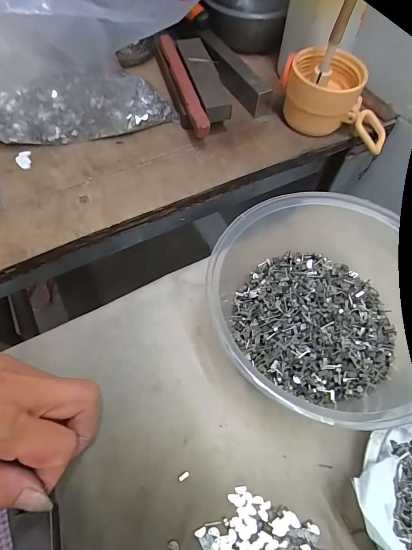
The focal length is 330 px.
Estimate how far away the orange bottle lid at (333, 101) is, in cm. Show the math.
Edge pixels: (291, 53), (379, 153)
True span ≈ 11.8 cm
Span in pixels = √((379 - 291)² + (153 - 53)²) = 133 px
Depth = focal length × true span / span in pixels = 330 × 11.8 / 133 = 29.3 cm
